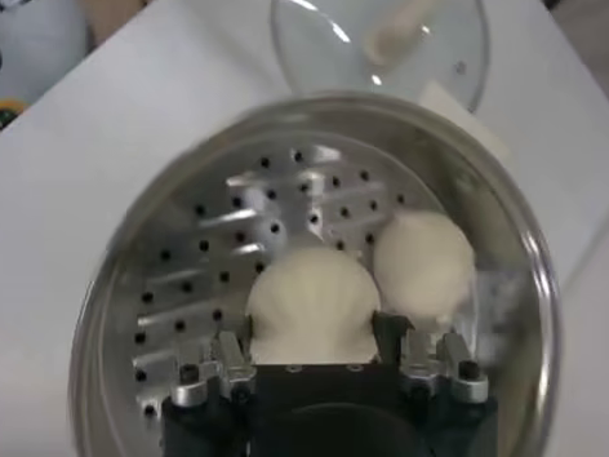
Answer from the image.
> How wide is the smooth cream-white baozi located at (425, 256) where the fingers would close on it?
6.6 cm.
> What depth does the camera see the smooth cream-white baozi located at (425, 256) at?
28.2 cm.
